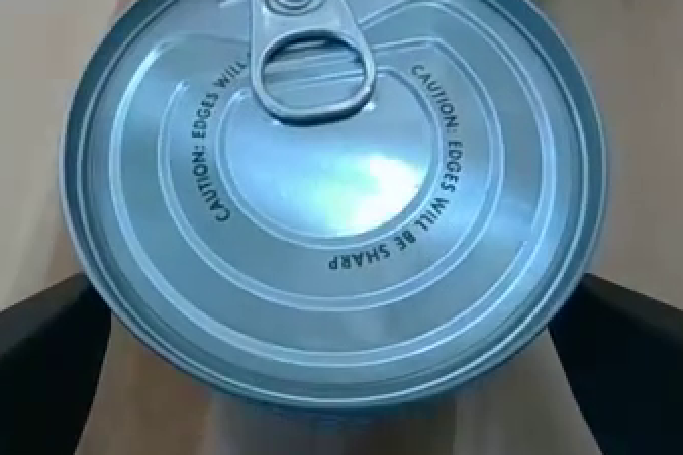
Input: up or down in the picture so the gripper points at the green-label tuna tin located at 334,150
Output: Up from the camera's view.
